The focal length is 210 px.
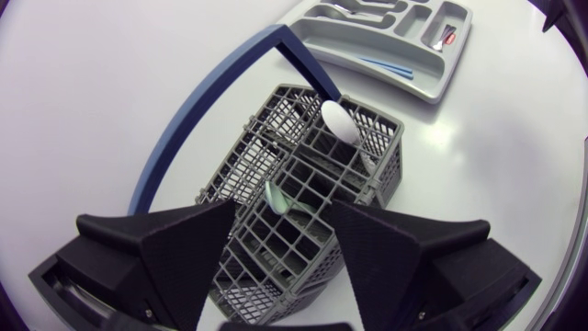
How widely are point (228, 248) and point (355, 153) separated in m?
0.134

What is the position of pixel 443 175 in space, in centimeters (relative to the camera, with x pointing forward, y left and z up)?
(19.8, -19.1, -3.0)

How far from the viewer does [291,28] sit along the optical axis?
0.421 m

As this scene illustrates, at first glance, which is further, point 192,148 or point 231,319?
point 192,148

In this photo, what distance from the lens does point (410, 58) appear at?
275 mm

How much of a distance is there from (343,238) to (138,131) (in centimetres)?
63.6

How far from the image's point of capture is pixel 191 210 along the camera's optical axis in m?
0.070

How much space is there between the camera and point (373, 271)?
0.061 meters

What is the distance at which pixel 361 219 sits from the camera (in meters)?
0.073

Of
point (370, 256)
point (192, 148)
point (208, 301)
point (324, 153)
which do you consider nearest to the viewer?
point (370, 256)

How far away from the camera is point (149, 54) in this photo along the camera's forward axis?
1.425ft

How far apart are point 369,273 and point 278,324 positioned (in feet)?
0.814

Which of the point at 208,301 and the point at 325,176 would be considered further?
the point at 208,301

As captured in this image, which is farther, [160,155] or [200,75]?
[200,75]

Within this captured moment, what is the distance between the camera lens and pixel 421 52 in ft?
0.809

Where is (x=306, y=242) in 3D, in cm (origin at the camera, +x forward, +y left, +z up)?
(14.1, -1.5, -6.7)

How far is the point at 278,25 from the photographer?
115 mm

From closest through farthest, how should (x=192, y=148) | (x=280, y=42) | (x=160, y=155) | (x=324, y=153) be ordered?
(x=160, y=155)
(x=280, y=42)
(x=324, y=153)
(x=192, y=148)

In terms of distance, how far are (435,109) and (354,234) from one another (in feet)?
0.841

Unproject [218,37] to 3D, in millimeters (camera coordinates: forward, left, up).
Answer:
(533, 200, 336)

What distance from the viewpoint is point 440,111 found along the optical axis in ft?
0.748

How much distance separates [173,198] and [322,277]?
1.417 feet

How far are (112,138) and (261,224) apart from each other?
58.1 centimetres
